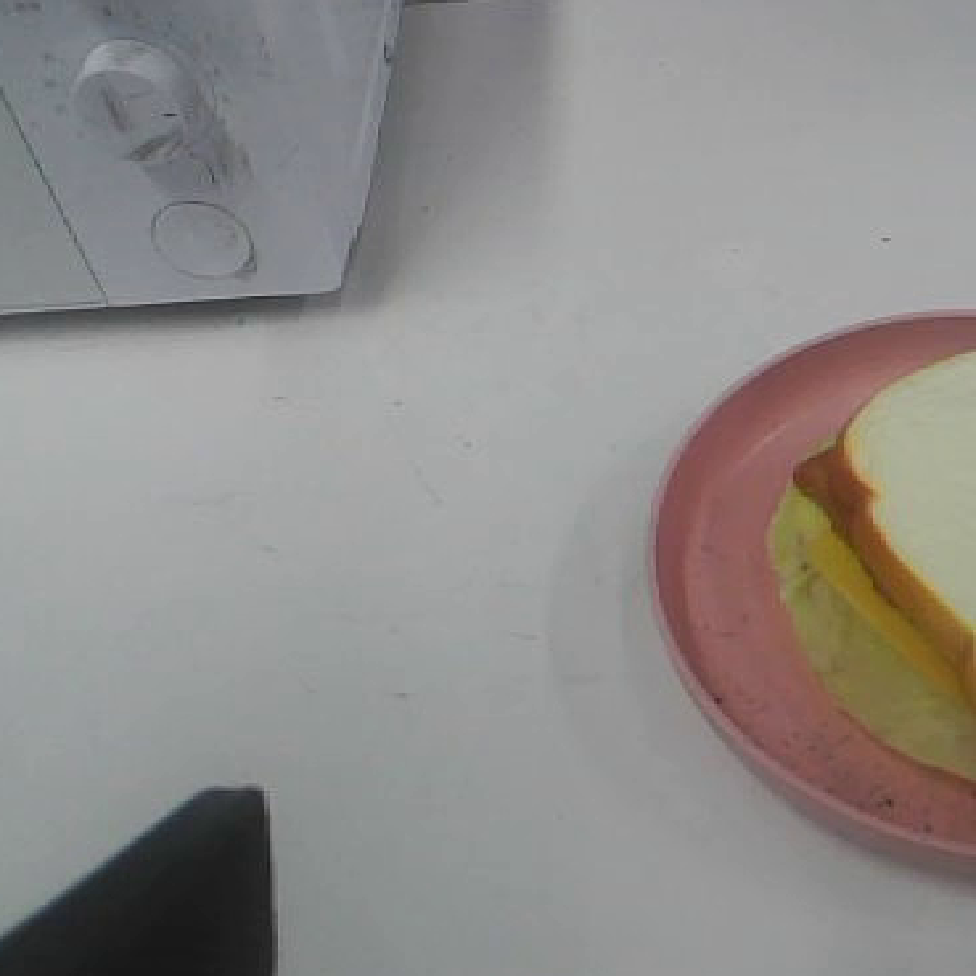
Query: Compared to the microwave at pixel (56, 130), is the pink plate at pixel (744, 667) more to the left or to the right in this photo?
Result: Right.
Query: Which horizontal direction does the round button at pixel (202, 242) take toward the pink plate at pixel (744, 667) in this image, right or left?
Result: Right.
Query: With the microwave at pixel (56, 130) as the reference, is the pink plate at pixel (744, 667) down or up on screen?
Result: Down.
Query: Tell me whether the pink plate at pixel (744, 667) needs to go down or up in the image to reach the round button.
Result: Up.
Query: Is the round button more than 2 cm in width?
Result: Yes.
